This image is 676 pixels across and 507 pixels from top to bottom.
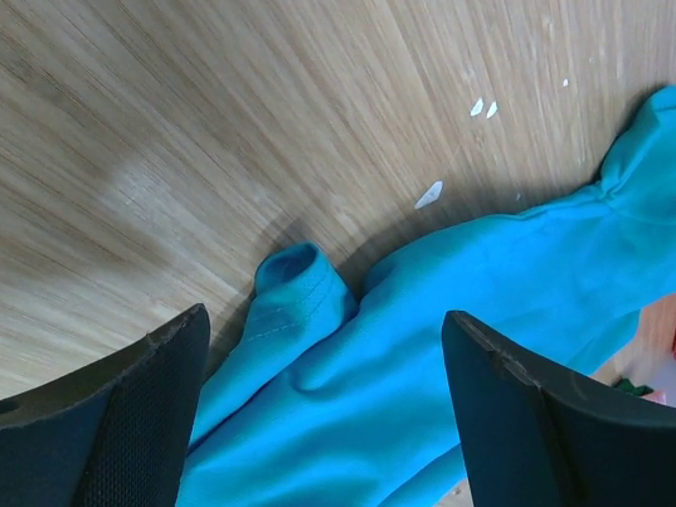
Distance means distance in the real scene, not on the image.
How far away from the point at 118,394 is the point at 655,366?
0.871 metres

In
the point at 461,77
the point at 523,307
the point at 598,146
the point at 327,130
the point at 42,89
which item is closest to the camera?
the point at 42,89

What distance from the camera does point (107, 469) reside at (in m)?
0.081

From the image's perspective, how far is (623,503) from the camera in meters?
0.061

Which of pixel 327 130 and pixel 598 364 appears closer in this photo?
pixel 327 130

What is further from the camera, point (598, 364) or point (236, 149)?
point (598, 364)

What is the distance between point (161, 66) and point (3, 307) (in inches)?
3.08

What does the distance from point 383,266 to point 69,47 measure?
0.450 feet

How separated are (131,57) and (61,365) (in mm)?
96

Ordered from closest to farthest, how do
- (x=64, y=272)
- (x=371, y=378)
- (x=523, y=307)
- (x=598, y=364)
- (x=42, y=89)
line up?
1. (x=42, y=89)
2. (x=64, y=272)
3. (x=371, y=378)
4. (x=523, y=307)
5. (x=598, y=364)

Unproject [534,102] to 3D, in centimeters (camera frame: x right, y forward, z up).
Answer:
(9.1, 22.9, 7.0)

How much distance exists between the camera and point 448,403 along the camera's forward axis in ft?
0.857

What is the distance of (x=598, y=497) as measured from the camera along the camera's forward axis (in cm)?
6.5

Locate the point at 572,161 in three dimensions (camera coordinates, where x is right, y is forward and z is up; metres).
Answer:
(0.133, 0.278, 0.052)

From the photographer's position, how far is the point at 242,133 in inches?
5.90

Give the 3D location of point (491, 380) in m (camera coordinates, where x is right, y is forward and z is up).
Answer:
(0.033, 0.106, -0.027)

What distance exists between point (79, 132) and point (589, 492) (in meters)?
0.131

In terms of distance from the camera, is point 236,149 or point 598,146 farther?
point 598,146

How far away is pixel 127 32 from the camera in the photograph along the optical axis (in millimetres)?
118

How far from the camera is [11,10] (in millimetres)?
104

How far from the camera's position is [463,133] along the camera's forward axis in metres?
0.211

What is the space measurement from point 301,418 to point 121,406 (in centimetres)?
12.1

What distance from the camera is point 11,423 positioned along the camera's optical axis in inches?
2.49
